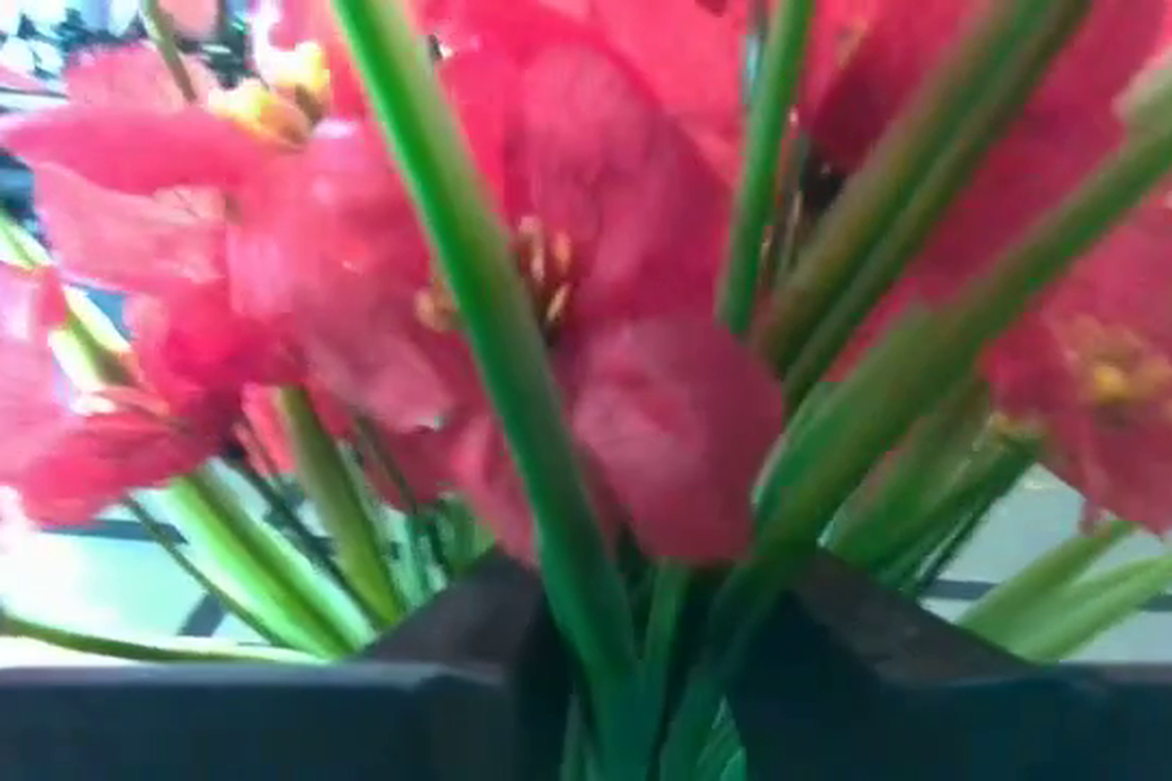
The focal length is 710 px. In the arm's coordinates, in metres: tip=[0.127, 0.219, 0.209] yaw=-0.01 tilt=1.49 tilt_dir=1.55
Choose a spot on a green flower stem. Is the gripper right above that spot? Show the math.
Green flower stem: at (769, 137)
Where the gripper would land: (644, 519)
Error right in the picture ≈ 0.004 m
Error up in the picture ≈ -0.011 m (as if seen from straight overhead; perspective puts the point's pixel above the landing spot)
Picture right, in the arm's axes = (cos(yaw), sin(yaw)) = (cos(-0.01), sin(-0.01)) = (1.000, -0.010)
Picture up, in the arm's axes = (-sin(yaw), cos(yaw)) = (0.010, 1.000)
Move = error right · picture right + error up · picture up = 0.004 · (1.000, -0.010) + (-0.011) · (0.010, 1.000) = (0.004, -0.011) m
New position = tip + move = (0.127, 0.219) + (0.004, -0.011) = (0.131, 0.208) m
Distance to move = √(0.004² + (-0.011)²) = 0.012 m
Lined up (within 0.02 m)? 0.012 < 0.02, so yes
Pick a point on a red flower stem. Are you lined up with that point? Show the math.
Red flower stem: at (584, 589)
Where the gripper would land: (644, 519)
Error right in the picture ≈ -0.011 m
Error up in the picture ≈ -0.031 m
Picture right, in the arm's axes = (cos(yaw), sin(yaw)) = (cos(-0.01), sin(-0.01)) = (1.000, -0.010)
Picture up, in the arm's axes = (-sin(yaw), cos(yaw)) = (0.010, 1.000)
Move = error right · picture right + error up · picture up = -0.011 · (1.000, -0.010) + (-0.031) · (0.010, 1.000) = (-0.011, -0.031) m
New position = tip + move = (0.127, 0.219) + (-0.011, -0.031) = (0.116, 0.188) m
Distance to move = √((-0.011)² + (-0.031)²) = 0.033 m
Lined up (within 0.02 m)? 0.033 ≥ 0.02, so no
